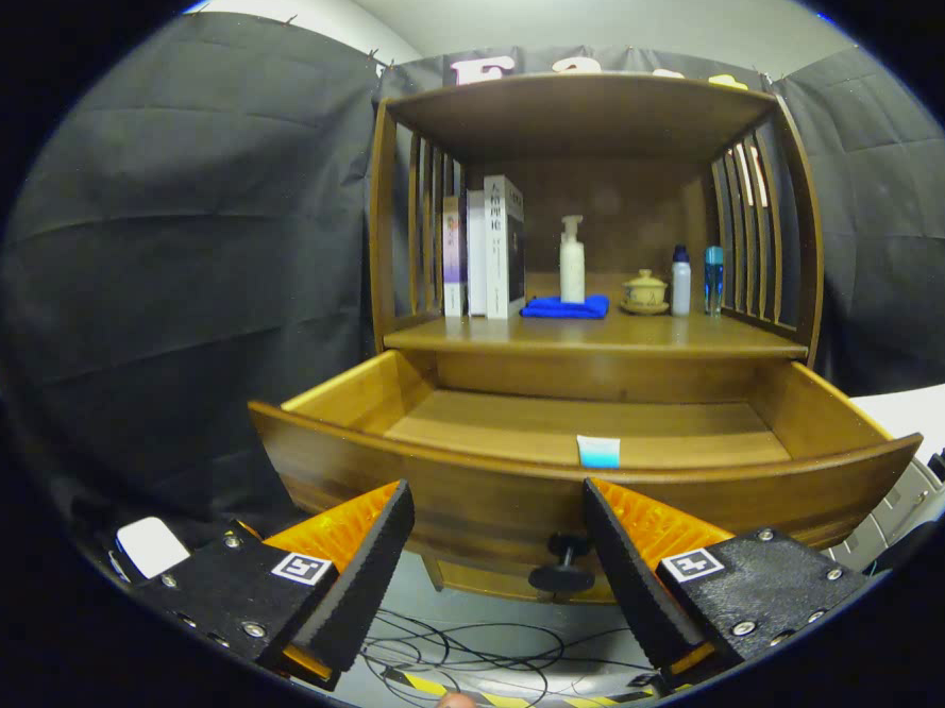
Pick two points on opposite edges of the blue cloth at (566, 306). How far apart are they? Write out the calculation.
True size ~ 13.9 cm
Opposite edges: (525, 306), (608, 306)
Size in the image = 608 - 525 = 83 px
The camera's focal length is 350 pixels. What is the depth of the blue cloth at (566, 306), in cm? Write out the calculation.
Depth = focal length * true size / size in the image = 350 * 13.9 / 83 = 58.6 cm
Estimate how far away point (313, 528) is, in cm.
9.1
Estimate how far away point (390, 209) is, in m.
0.41
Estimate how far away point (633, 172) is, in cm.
59.8
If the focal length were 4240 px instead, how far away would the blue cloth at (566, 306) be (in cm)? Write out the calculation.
Depth = focal length * true size / size in the image = 4240 * 13.9 / 83 = 710.1 cm
